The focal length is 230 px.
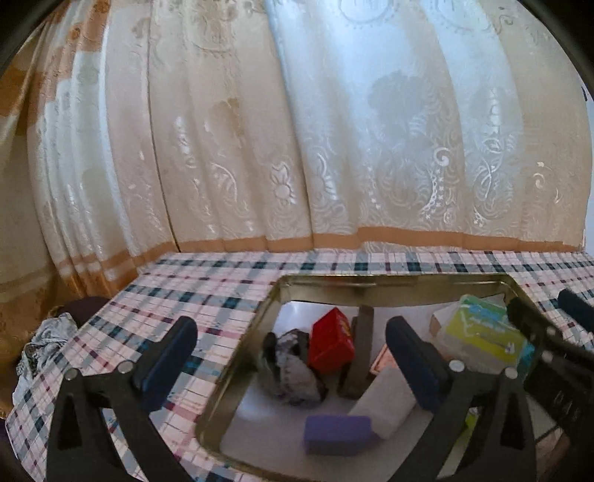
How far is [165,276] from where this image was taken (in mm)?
395

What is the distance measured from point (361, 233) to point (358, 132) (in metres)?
0.175

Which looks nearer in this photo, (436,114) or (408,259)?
(436,114)

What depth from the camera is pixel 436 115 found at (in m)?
0.234

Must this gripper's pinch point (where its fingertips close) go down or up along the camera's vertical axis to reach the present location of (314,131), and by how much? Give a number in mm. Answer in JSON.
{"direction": "up", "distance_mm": 211}

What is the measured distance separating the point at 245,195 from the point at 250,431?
0.357 m

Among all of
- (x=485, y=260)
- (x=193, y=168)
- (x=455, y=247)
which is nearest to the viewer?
(x=485, y=260)

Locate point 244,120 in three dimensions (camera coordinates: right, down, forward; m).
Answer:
(-0.075, -0.215, 0.316)

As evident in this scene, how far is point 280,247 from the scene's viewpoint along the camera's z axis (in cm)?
41.9

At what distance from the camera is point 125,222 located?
17.22 inches

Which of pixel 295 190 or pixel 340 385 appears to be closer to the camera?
pixel 340 385

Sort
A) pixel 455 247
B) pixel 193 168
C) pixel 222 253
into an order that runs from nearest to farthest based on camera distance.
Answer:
pixel 455 247, pixel 193 168, pixel 222 253

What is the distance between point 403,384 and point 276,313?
15.5cm

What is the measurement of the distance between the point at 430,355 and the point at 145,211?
554mm

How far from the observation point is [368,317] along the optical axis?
20.1 centimetres

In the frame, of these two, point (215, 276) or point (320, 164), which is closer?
point (320, 164)

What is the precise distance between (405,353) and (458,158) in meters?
0.334

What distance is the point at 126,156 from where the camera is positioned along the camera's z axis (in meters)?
0.367

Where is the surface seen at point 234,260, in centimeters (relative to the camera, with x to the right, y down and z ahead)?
(-10.6, 1.4, 41.9)

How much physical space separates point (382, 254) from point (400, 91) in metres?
0.273

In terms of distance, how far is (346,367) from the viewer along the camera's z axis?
0.158 metres

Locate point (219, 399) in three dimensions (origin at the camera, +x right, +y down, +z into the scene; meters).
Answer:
(-0.050, 0.102, 0.130)

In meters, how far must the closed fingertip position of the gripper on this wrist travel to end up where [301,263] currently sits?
0.246

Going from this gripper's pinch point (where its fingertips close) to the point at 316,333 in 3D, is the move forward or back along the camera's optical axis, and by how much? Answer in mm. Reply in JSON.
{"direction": "forward", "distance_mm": 56}

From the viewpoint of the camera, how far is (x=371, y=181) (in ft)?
1.135

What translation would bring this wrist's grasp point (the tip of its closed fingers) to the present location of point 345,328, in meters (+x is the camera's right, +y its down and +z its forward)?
(0.045, 0.027, 0.045)

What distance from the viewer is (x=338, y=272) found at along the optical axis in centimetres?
33.4
